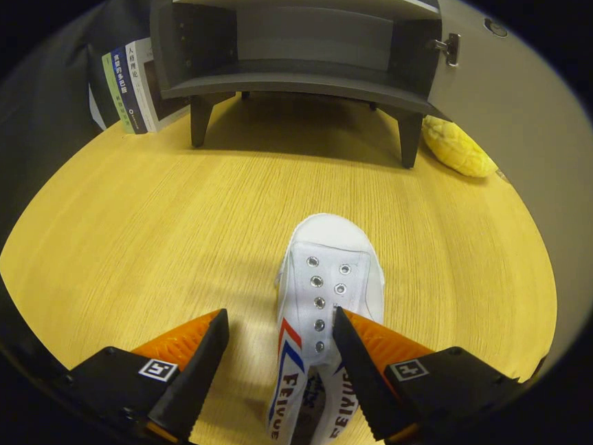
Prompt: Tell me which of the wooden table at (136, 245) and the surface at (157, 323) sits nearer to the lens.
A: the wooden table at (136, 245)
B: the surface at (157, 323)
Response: B

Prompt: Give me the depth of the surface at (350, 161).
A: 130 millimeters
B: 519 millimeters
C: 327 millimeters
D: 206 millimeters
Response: C

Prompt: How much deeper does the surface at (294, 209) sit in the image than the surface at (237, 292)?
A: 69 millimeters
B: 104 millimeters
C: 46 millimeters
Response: A

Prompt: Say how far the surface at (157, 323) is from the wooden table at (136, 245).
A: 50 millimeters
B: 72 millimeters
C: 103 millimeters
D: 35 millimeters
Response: C

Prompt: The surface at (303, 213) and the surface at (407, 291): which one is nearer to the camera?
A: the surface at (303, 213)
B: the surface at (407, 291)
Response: B

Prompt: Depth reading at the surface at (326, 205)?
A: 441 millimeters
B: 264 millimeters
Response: B

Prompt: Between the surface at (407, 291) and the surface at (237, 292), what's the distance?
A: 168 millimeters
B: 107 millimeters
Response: A

